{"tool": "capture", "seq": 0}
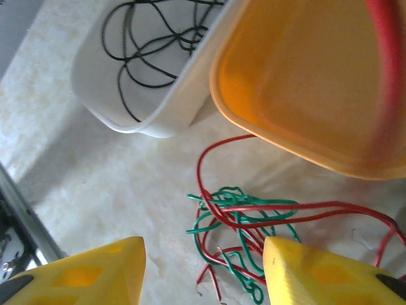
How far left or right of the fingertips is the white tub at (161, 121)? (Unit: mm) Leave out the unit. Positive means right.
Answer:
-37
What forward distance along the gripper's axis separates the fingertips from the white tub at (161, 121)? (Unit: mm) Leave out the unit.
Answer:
149
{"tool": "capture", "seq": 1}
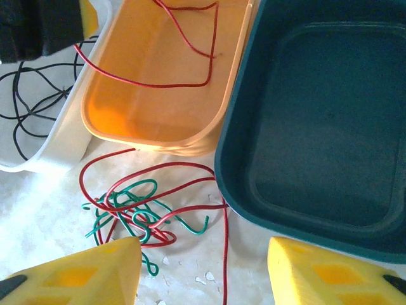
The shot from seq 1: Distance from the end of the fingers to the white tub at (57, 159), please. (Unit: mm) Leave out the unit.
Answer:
257
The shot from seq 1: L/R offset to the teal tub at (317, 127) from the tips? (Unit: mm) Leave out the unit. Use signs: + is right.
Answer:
112
